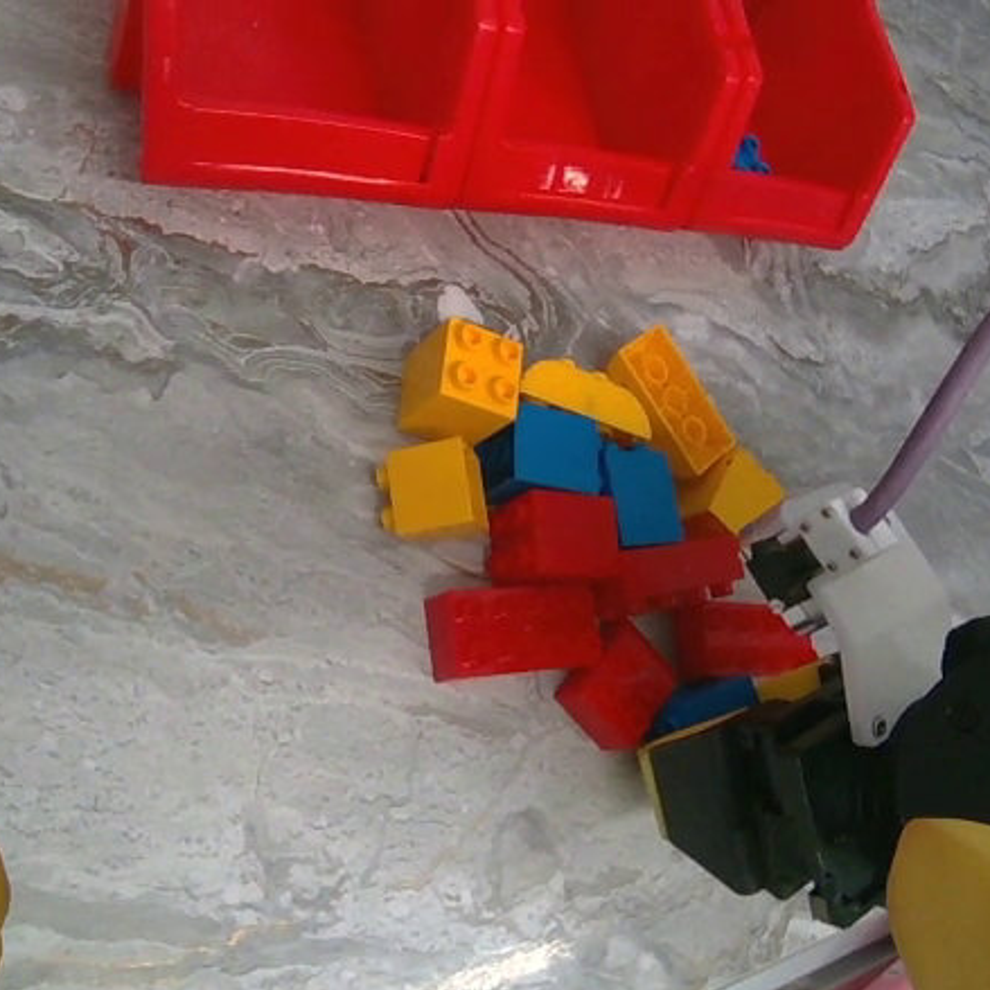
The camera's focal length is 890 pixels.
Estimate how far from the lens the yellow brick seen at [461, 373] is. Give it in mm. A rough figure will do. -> 312
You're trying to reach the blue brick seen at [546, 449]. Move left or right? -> right
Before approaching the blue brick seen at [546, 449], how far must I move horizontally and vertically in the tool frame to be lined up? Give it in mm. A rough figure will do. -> right by 40 and down by 41
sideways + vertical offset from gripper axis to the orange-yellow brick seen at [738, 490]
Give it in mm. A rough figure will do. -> right by 129 and down by 73
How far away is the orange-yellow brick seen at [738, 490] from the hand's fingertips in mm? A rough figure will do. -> 323
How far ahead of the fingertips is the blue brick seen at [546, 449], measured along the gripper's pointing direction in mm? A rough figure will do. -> 250
